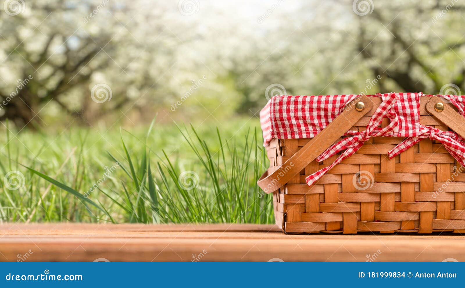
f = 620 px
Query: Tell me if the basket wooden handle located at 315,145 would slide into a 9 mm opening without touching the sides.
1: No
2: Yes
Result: 1
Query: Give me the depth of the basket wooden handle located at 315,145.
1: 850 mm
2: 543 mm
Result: 1
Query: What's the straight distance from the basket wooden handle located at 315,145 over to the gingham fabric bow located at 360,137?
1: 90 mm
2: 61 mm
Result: 2
